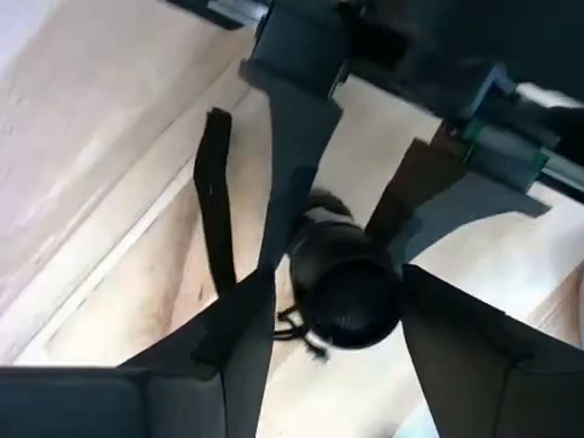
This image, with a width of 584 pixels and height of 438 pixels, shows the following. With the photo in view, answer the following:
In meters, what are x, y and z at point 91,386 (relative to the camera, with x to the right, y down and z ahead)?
(-0.018, 0.015, 0.036)

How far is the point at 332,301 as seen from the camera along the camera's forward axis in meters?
0.102

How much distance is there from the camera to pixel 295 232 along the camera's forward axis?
14.6 centimetres

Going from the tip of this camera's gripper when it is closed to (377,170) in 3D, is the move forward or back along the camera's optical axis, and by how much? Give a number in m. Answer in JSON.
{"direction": "forward", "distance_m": 0.089}

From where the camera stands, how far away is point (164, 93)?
0.190m

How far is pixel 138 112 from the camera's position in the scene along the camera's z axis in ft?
0.627

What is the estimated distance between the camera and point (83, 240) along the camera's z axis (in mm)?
201

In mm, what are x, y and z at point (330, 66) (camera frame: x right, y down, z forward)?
(12, -47, 120)

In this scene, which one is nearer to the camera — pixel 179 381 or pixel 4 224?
pixel 179 381

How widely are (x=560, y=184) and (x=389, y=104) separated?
8.7cm

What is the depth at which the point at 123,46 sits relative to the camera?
0.609 ft

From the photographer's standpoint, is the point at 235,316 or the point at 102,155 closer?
the point at 235,316

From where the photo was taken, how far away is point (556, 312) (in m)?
0.218

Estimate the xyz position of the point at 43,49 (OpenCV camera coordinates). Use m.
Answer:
(-0.114, -0.078, 0.185)

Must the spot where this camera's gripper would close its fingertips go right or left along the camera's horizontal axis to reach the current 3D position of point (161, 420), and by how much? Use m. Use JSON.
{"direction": "left", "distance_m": 0.029}

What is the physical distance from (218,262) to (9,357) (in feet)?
0.385

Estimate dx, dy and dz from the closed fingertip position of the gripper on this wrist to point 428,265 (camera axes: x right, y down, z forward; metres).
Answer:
(0.060, 0.007, 0.105)

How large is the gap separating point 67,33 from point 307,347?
0.198 meters

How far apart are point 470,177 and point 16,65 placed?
0.662ft

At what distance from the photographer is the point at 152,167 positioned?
19.6 centimetres

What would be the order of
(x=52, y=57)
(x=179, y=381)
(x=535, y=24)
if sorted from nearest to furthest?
1. (x=179, y=381)
2. (x=535, y=24)
3. (x=52, y=57)

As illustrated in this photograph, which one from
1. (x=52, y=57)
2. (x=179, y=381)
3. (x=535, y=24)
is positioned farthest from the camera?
(x=52, y=57)

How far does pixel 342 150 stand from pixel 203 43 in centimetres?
8.3

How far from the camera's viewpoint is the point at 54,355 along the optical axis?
20.5cm

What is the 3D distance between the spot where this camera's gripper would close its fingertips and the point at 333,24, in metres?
0.076

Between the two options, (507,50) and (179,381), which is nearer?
(179,381)
